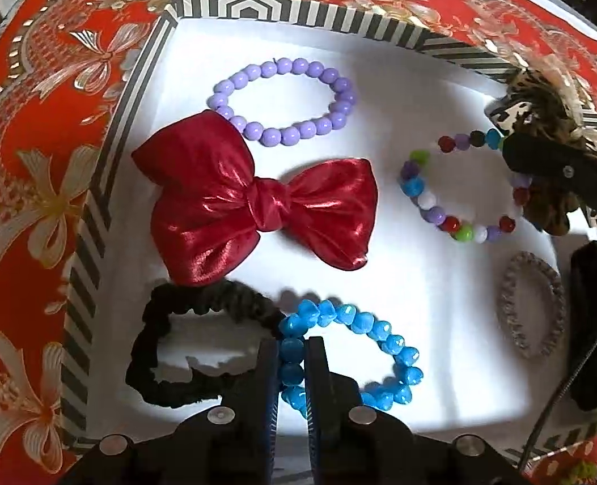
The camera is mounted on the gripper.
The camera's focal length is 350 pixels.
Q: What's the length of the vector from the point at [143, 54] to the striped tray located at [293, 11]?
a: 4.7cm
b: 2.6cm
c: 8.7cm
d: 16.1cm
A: c
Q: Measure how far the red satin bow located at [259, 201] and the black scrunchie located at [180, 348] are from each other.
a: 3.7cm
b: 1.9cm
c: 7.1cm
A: c
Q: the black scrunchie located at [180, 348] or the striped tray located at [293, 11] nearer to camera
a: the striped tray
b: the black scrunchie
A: b
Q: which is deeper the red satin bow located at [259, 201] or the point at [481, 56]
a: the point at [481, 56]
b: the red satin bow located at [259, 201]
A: a
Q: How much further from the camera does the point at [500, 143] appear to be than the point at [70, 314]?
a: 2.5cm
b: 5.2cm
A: b
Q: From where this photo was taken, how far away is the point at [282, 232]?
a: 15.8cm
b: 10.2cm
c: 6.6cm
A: a
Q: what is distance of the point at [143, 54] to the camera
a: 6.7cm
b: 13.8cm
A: b
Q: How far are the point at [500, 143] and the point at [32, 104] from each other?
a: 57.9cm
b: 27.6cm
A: b
